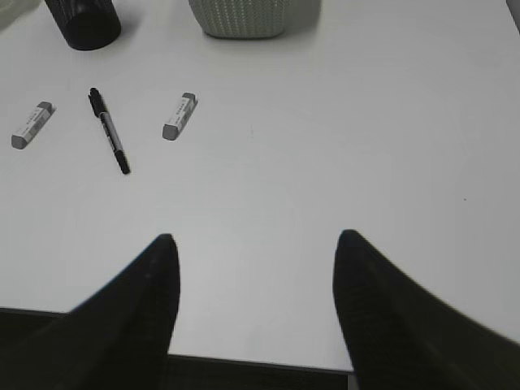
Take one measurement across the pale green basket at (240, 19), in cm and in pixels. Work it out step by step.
Real size ≈ 11.7 cm
Edges: (197, 19), (288, 19)
Size in the image = 288 - 197 = 91 px
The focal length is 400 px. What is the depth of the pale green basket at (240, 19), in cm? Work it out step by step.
Distance from the camera = focal length · real size / size in the image = 400 · 11.7 / 91 = 51.4 cm
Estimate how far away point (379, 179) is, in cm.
39.2
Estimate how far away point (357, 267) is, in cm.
9.7
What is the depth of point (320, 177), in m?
0.398
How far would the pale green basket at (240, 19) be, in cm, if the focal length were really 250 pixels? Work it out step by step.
Distance from the camera = focal length · real size / size in the image = 250 · 11.7 / 91 = 32.1 cm
